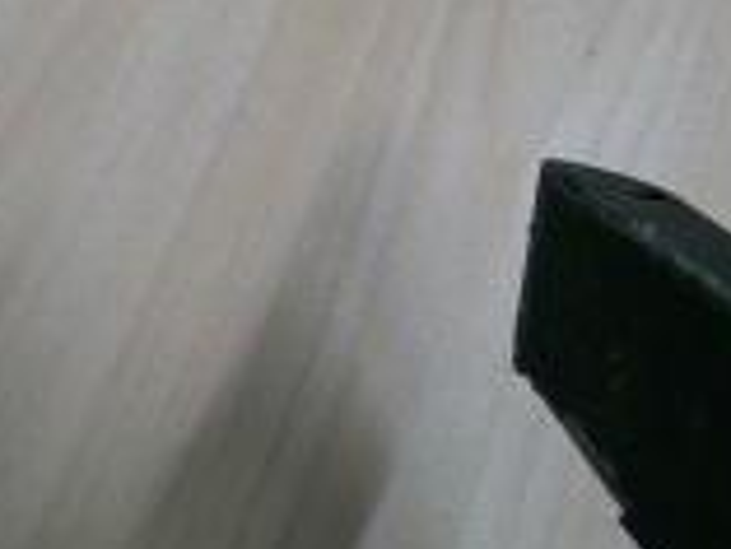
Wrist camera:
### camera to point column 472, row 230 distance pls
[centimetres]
14.3

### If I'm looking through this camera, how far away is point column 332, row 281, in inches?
5.3

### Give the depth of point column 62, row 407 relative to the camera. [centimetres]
11.8

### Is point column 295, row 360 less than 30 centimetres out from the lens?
Yep

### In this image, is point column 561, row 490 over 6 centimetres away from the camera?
Yep

